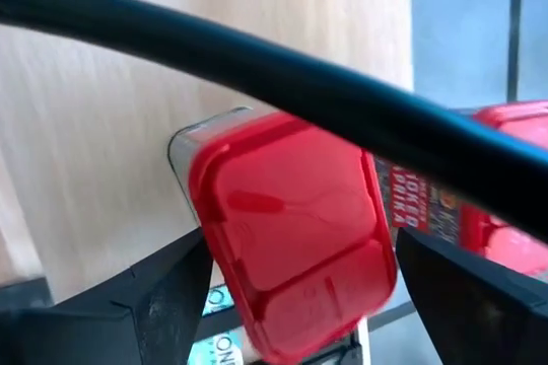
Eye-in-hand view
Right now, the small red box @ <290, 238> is 2 centimeters from the gripper tips.
